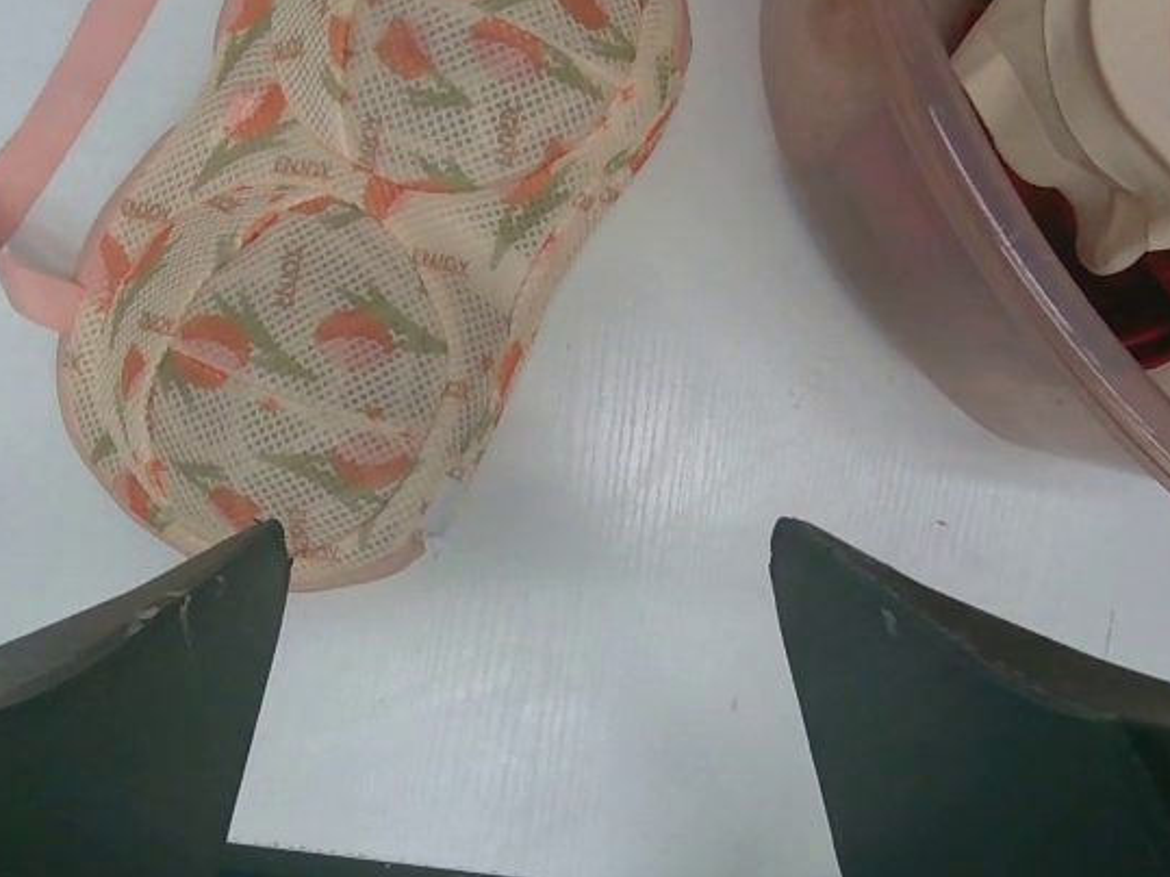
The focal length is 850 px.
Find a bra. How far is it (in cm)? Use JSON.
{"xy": [298, 313], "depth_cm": 30.3}
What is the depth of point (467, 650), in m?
0.365
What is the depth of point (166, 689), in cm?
10.0
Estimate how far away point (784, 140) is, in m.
0.351
